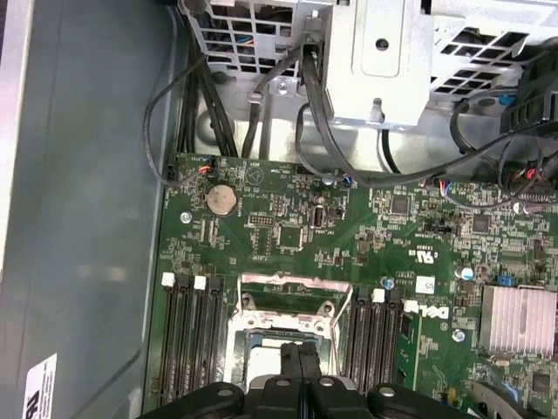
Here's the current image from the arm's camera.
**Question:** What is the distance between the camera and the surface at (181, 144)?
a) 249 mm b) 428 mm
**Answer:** a

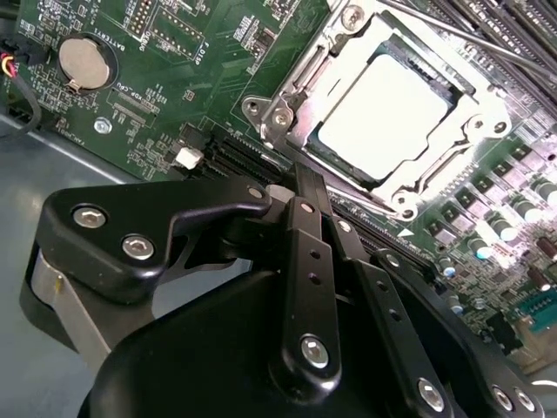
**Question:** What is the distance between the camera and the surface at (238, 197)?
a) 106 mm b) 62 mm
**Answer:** a

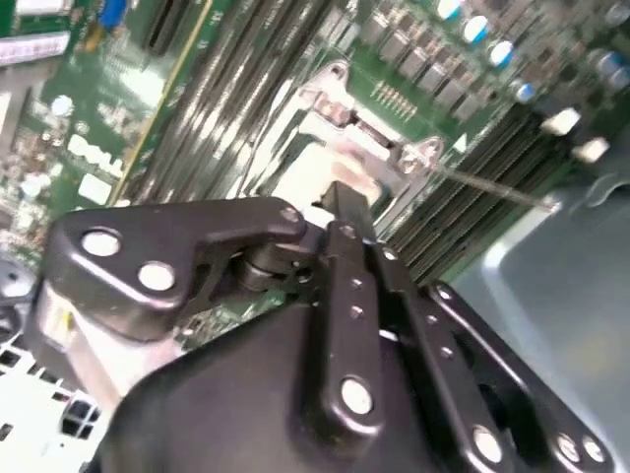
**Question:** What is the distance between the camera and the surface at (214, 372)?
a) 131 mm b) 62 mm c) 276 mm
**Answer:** b

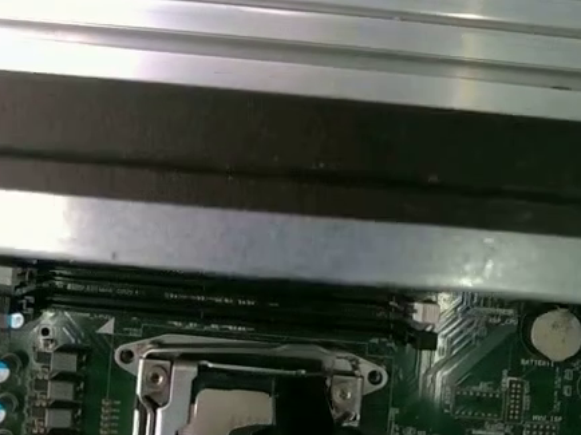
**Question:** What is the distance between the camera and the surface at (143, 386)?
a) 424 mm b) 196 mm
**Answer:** b

